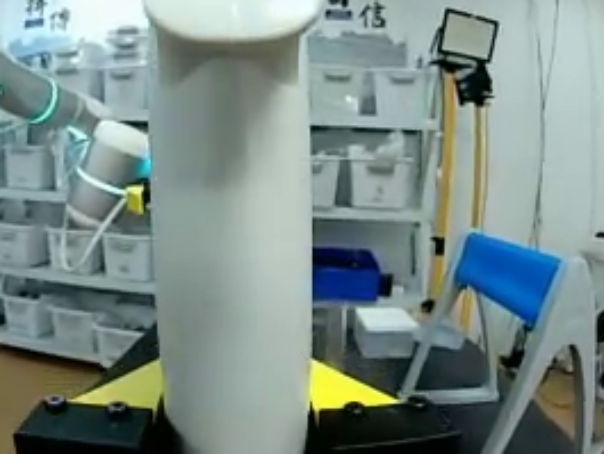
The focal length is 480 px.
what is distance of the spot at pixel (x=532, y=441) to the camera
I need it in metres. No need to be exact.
About 0.6 meters.
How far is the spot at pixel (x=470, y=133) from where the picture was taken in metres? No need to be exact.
Depth: 2.6 meters.
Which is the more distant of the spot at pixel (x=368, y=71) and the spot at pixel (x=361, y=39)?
The spot at pixel (x=361, y=39) is farther.
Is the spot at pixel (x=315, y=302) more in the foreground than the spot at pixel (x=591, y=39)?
Yes
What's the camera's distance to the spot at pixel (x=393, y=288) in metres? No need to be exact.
I'd say 2.3 meters.
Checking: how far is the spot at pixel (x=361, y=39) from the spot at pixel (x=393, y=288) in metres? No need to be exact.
About 1.4 meters, straight-line.
